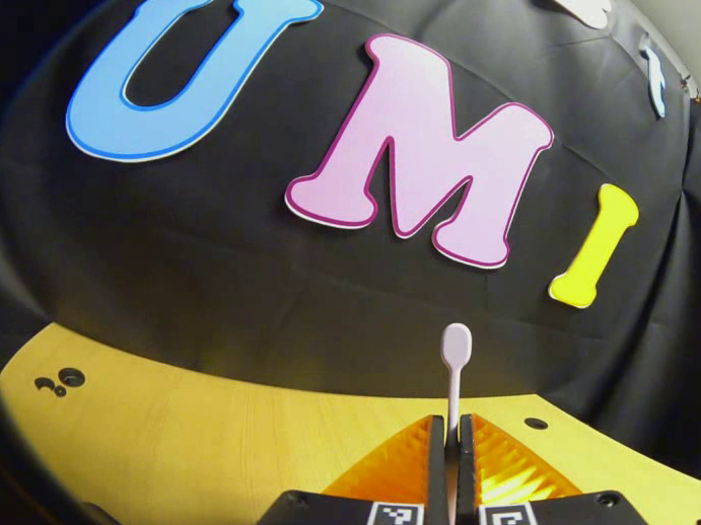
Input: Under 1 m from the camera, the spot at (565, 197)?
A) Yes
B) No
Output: A
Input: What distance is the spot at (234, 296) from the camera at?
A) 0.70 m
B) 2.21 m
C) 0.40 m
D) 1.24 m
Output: C
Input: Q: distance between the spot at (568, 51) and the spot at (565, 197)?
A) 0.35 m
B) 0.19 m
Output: A
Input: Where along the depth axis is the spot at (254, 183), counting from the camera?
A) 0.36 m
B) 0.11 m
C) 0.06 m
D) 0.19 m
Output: A
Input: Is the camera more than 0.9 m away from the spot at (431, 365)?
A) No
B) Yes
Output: A
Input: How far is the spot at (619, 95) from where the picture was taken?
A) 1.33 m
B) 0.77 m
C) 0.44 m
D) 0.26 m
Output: C
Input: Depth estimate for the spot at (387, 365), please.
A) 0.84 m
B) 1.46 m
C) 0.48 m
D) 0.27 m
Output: C
